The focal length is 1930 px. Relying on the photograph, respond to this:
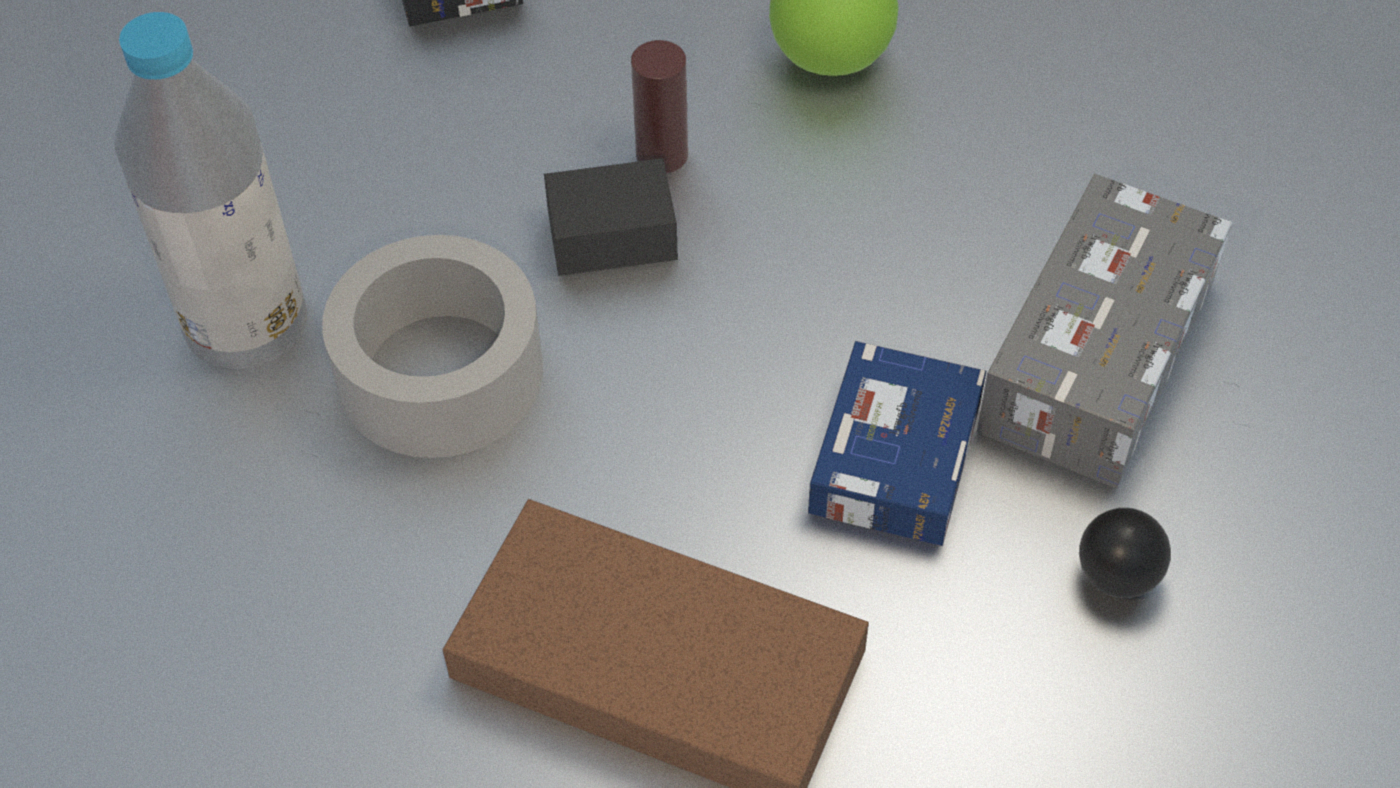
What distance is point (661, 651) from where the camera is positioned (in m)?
0.879

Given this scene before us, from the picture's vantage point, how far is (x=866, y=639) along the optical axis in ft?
2.948

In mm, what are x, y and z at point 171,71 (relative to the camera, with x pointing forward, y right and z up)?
(866, -237, 144)

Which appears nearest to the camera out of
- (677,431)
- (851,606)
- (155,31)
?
(155,31)

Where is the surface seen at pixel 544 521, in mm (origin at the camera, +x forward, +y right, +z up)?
(920, -74, -61)

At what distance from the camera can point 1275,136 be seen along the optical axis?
43.39 inches

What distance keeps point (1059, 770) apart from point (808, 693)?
120 millimetres

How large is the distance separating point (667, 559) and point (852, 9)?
14.00 inches

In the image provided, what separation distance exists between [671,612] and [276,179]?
0.375 m

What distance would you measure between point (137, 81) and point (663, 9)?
0.384 metres

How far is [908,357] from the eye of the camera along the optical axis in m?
0.976

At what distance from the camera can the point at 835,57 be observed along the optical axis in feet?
3.594

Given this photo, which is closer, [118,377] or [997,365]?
[997,365]

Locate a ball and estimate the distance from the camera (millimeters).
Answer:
(1124, 552), 895 millimeters

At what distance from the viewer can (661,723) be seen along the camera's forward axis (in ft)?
2.813

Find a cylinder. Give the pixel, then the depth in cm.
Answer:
(660, 103), 104.5 cm

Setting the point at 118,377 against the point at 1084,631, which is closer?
the point at 1084,631

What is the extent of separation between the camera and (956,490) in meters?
0.947

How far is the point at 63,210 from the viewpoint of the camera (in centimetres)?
107.9
